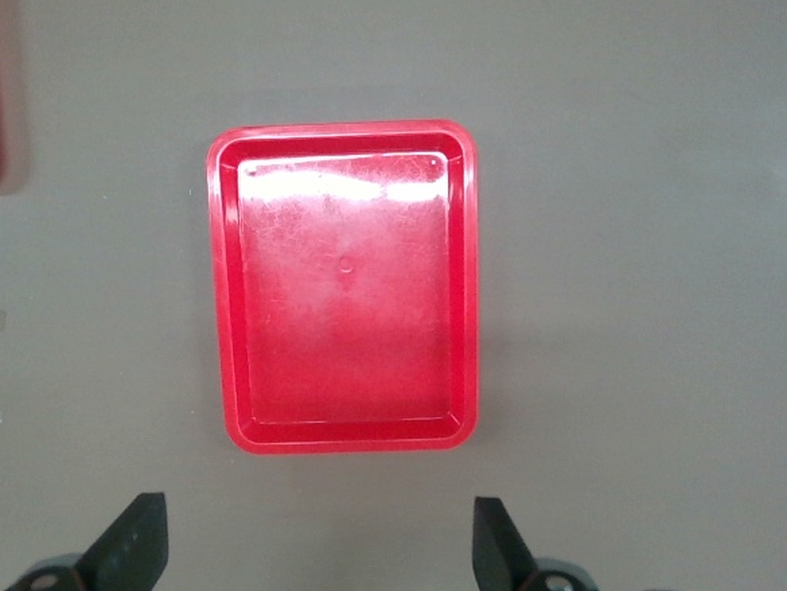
How far are you from the red tray at (343, 222)? Measure from the fingertips. 41.3cm
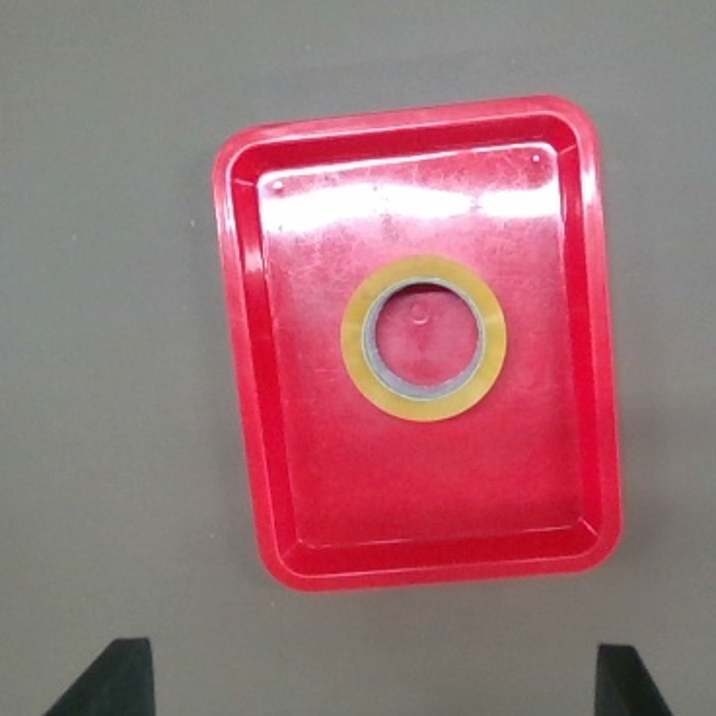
How far are you from the red tray at (384, 487)? Measure from the fingertips. 40.9cm
